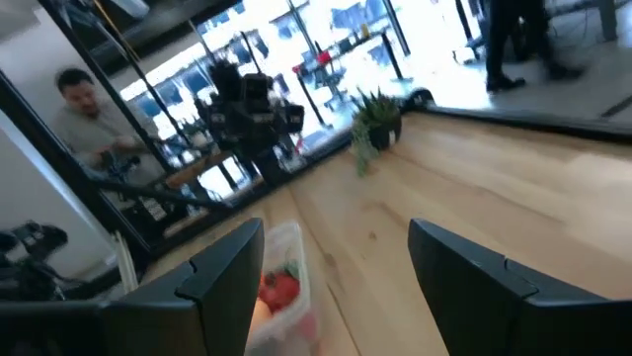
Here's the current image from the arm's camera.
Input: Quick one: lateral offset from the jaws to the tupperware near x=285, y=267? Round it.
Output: Relative to the jaws, the side-to-side position of the tupperware near x=285, y=267 is 5 cm to the left.
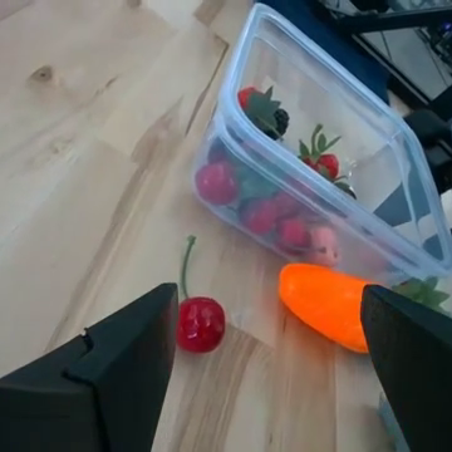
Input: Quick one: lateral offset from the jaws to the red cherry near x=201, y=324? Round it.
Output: Relative to the jaws, the side-to-side position of the red cherry near x=201, y=324 is 2 cm to the left.
